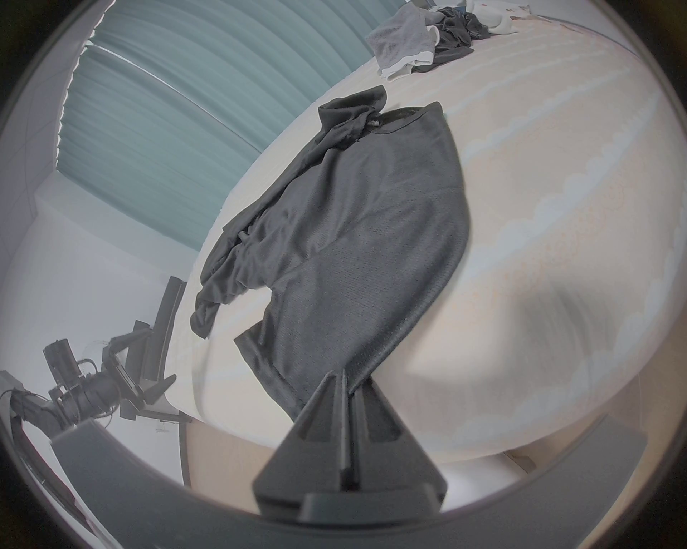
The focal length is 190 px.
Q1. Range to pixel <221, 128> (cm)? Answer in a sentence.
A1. Pixel <221, 128> sits 109.6 cm from the camera.

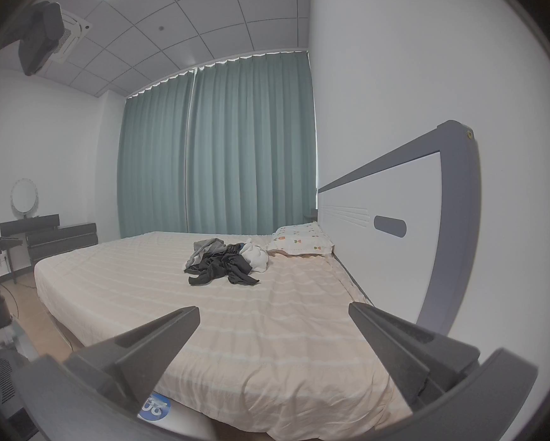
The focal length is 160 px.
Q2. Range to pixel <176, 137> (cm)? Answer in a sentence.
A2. Pixel <176, 137> sits 198.7 cm from the camera.

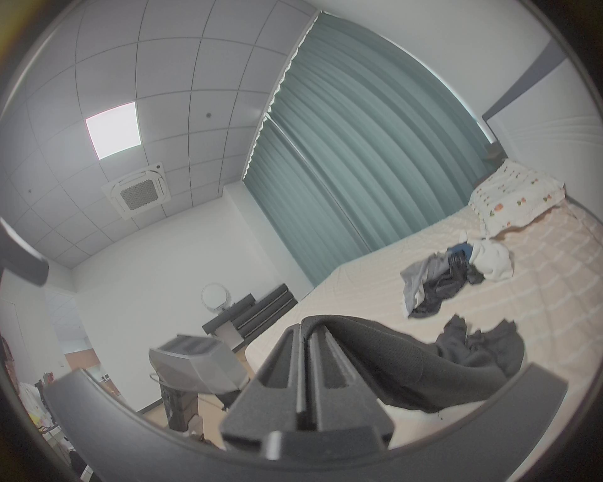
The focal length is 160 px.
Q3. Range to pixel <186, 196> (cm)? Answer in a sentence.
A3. Pixel <186, 196> sits 269.3 cm from the camera.

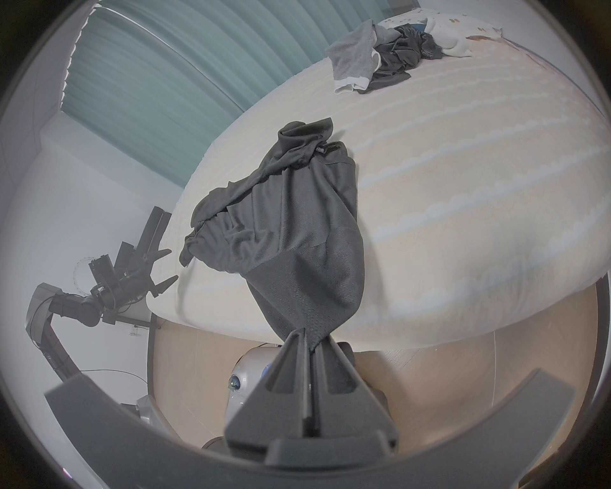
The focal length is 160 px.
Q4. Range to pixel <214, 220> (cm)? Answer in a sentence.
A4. Pixel <214, 220> sits 37.5 cm from the camera.

